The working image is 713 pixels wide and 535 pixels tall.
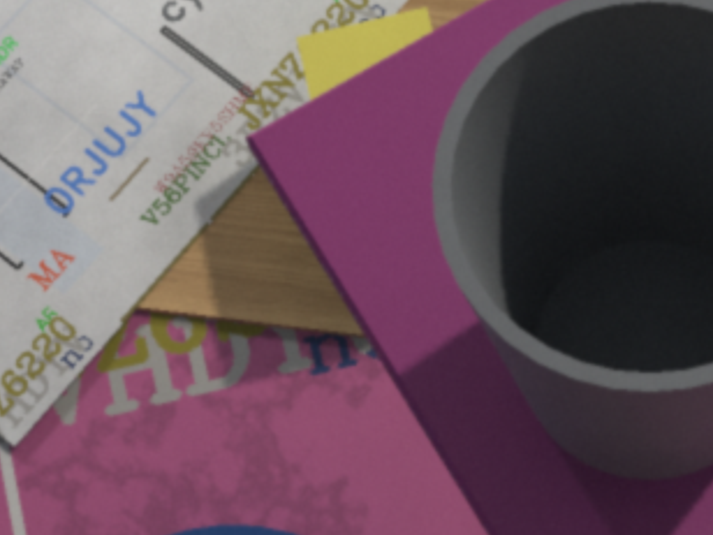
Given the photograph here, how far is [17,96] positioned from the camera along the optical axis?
83.6 cm

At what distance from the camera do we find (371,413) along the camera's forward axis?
31.42 inches

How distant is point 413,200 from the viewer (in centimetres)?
57.3

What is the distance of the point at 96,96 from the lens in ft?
2.734

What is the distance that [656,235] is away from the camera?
1.835 feet
